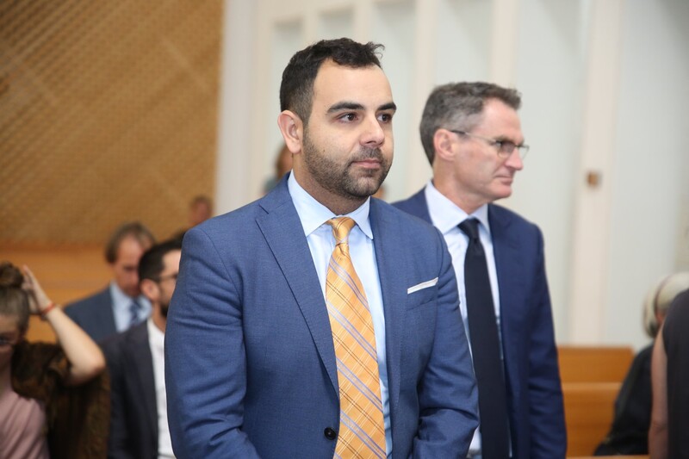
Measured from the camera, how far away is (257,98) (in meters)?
6.51

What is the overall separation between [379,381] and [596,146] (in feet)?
10.1

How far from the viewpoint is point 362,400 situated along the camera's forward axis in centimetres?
160

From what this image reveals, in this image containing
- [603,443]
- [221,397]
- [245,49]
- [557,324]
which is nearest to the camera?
[221,397]

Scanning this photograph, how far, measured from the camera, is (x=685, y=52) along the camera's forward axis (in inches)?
171

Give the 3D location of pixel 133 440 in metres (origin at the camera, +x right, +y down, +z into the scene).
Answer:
(-0.70, 0.70, 2.63)

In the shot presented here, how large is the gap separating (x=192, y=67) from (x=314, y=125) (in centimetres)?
800

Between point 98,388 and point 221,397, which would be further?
point 98,388

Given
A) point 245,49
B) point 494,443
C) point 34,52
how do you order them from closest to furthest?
1. point 494,443
2. point 245,49
3. point 34,52

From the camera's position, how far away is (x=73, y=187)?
8.91 metres

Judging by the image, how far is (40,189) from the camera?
8.66 m

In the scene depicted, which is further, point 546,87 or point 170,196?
point 170,196

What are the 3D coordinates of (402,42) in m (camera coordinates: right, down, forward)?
(0.40, -1.30, 5.51)

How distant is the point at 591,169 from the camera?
433cm

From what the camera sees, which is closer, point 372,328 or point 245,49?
point 372,328

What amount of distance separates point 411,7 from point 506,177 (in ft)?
10.7

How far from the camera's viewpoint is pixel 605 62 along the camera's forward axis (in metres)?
4.28

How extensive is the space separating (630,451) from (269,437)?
1759mm

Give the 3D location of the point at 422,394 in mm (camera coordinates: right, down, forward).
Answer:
(174, 370, 1773)

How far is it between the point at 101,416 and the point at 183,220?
707 centimetres

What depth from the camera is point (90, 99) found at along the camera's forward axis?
8.86 metres

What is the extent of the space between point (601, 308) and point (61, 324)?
9.61 feet

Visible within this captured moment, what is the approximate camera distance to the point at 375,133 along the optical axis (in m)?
1.63
